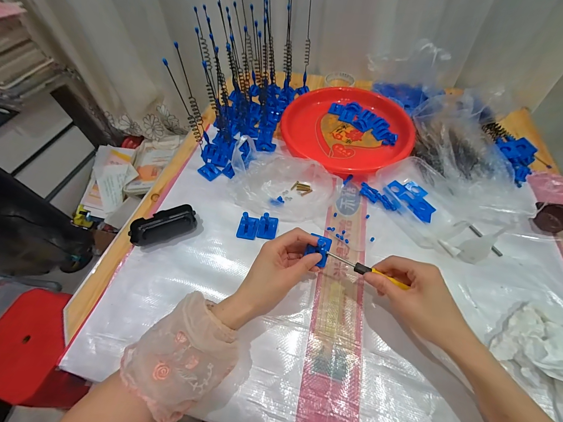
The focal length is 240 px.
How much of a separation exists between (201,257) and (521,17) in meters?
0.90

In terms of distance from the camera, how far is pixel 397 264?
313 millimetres

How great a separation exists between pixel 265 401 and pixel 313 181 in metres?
0.38

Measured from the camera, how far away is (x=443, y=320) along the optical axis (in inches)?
10.75

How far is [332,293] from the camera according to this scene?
1.230 ft

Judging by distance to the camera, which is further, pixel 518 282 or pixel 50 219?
pixel 50 219

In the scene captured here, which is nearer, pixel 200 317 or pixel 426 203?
pixel 200 317

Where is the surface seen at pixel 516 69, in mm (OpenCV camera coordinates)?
(601, -362, 608)

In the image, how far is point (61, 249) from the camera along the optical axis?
1189 mm

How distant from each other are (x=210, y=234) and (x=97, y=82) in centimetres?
98.8

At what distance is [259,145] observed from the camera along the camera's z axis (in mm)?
568

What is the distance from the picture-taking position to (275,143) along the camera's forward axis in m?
0.58

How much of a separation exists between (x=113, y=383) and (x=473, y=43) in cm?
101.5

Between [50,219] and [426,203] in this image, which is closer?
[426,203]

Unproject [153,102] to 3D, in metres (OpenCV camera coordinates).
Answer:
(-0.541, -0.456, 1.004)

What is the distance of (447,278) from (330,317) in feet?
0.68

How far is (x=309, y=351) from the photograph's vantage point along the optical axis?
1.090 feet

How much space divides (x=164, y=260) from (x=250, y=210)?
0.576 ft

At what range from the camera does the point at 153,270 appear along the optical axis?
39.7 centimetres

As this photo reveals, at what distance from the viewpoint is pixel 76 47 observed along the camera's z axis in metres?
0.87

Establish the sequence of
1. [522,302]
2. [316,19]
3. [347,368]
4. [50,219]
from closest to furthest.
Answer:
[347,368], [522,302], [316,19], [50,219]

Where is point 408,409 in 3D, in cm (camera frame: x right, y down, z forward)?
(15.9, 24.9, 29.8)

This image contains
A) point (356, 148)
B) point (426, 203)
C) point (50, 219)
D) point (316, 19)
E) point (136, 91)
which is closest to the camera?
point (426, 203)
